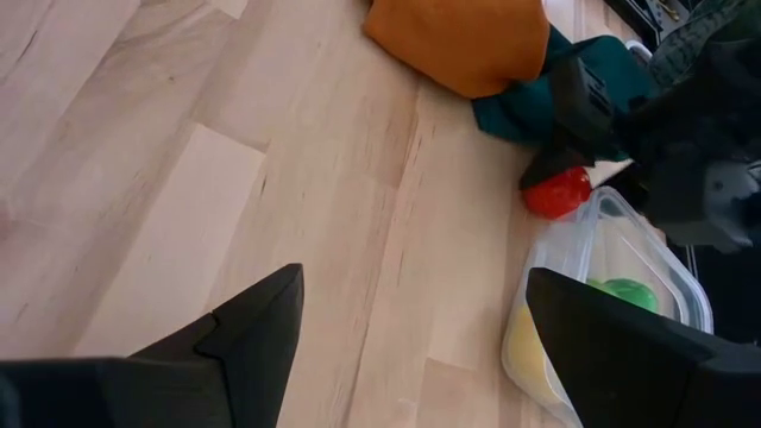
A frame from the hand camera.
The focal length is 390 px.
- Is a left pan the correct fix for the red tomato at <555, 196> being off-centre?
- no
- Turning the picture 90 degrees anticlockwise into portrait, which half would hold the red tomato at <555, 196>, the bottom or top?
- top
